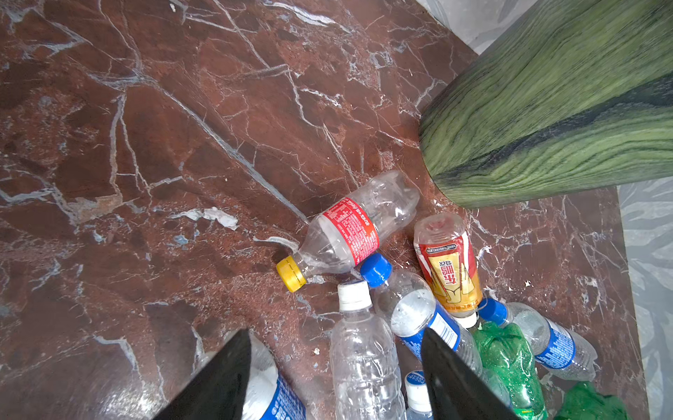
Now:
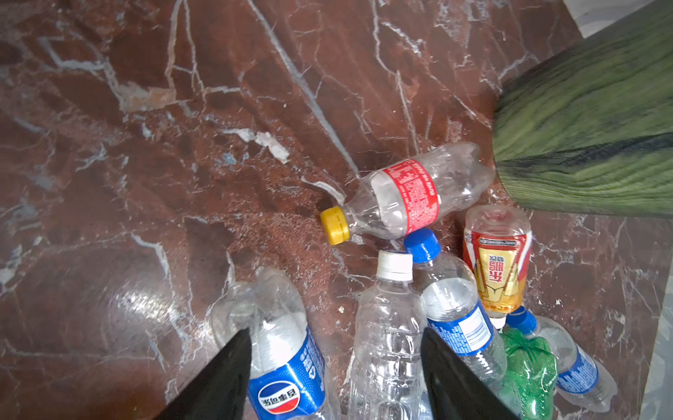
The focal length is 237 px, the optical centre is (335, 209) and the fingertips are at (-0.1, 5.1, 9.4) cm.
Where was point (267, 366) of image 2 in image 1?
out of view
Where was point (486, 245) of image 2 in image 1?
[433, 254]
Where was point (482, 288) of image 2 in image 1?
[444, 293]
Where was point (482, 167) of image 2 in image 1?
[407, 189]
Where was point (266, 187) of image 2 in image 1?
[221, 255]
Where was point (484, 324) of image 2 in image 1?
[448, 327]
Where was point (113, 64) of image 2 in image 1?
[59, 187]
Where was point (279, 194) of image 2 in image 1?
[234, 259]
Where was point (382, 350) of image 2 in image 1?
[355, 381]
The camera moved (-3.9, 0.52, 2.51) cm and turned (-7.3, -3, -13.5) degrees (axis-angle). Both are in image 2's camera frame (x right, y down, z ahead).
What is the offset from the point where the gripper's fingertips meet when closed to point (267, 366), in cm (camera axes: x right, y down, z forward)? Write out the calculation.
Match in image 1: out of view, so can't triangulate
Depth: about 14.8 cm
Right of the camera: about -4.3 cm
Down from the camera: about 9.2 cm
Offset = (right, down, depth) - fingertips = (-4.3, 9.2, 14.8) - (-0.1, 5.1, 9.4) = (-4.2, 4.1, 5.4) cm
Would closing now pinch that exact spot? no
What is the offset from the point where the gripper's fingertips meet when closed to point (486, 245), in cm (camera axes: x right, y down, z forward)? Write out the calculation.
Match in image 1: (433, 254)
Lens distortion: small
Without the rotation = (433, 254) rotated by (7.3, 3, 13.5) degrees = (436, 247)
Shift in x = 436 - 486 = -50 px
Pixels from centre = 436 - 335 = 101 px
Depth = (focal length * move right - pixels from centre * move ahead) / shift = (237 * (-3.9) - 101 * 2.51) / (-50) = (-924.3 - 253.51) / (-50) = -1177.81 / (-50) = 23.6 cm
Right of the camera: about 15.1 cm
Down from the camera: about 3.4 cm
Offset = (right, down, depth) - fingertips = (15.1, 3.4, 23.6) - (-0.1, 5.1, 9.4) = (15.2, -1.7, 14.2) cm
Would closing now pinch that exact spot? no
